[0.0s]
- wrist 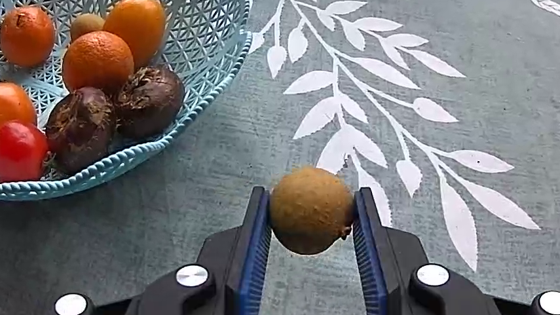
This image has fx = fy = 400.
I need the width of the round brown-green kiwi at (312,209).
2.3 centimeters
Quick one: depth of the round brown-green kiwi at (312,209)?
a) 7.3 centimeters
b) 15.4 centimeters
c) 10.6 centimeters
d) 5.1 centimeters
c)
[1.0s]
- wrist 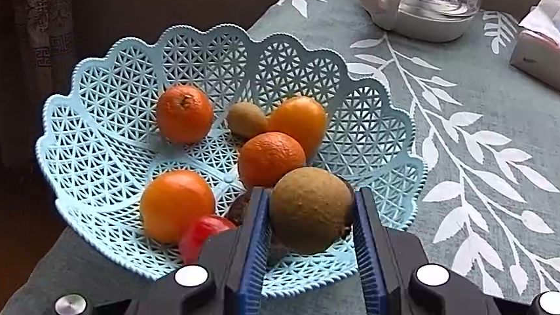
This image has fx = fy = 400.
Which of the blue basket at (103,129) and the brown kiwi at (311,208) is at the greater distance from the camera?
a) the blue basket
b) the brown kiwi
a)
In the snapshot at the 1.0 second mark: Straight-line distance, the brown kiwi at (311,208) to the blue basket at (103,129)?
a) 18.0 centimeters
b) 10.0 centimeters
a)
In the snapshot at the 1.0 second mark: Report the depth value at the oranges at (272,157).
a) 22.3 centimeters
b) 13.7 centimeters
a)
